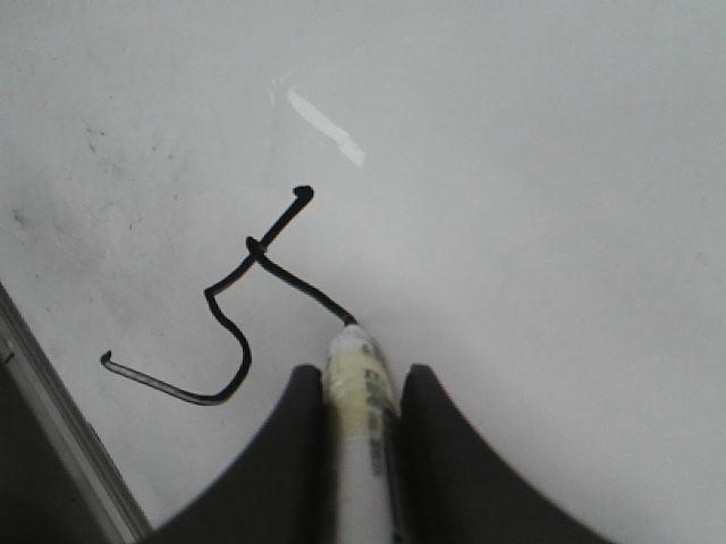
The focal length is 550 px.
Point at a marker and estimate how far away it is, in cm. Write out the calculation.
Position in the image: (359, 390)
Edges: (333, 436), (395, 432)
Apparent span = √((395 − 333)² + (436 − 432)²) = 62 px
Real span ≈ 1.2 cm
Distance from the camera = focal length × real span / apparent span = 550 × 1.2 / 62 = 10.6 cm
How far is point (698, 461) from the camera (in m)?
0.14
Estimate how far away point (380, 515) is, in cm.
8.3
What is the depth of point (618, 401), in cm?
14.7
